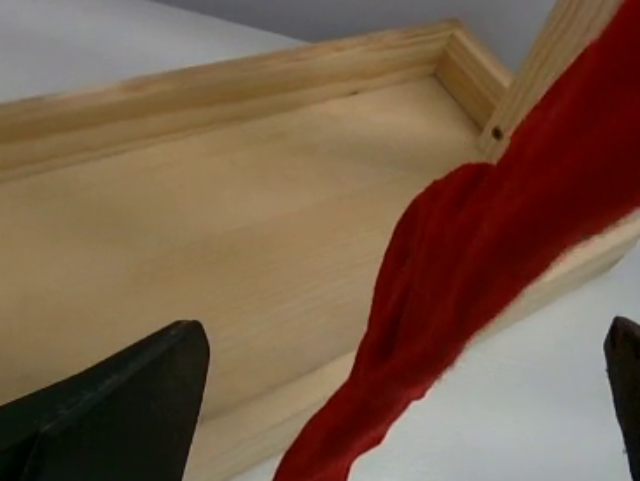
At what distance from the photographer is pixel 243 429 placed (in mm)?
313

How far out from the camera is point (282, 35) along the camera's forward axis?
633mm

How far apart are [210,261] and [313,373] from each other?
0.117m

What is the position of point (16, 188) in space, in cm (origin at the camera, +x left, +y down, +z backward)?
(17.8, -3.1, -42.2)

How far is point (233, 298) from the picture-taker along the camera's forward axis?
1.341ft

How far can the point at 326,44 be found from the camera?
500mm

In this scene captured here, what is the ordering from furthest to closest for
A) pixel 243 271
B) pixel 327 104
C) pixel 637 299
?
pixel 327 104 > pixel 637 299 > pixel 243 271

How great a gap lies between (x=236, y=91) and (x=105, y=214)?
121 millimetres

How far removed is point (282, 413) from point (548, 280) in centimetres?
19.7

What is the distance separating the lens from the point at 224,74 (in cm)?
45.8

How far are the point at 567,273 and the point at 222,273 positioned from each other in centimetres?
21.8

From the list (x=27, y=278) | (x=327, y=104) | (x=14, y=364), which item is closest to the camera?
(x=14, y=364)

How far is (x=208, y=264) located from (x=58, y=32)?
23.3 cm

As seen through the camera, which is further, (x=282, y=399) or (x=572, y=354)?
(x=572, y=354)

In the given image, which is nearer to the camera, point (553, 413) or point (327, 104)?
point (553, 413)

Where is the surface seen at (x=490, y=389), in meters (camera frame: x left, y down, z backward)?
(-0.105, 0.092, -0.413)

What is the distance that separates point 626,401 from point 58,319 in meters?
0.317

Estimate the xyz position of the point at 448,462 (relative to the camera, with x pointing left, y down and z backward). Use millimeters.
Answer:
(-72, 125, -377)

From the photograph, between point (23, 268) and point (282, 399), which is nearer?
point (282, 399)

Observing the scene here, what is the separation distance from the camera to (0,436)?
0.296ft

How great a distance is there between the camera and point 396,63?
21.49 inches

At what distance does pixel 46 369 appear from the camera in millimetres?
359

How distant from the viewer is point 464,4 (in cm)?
59.5
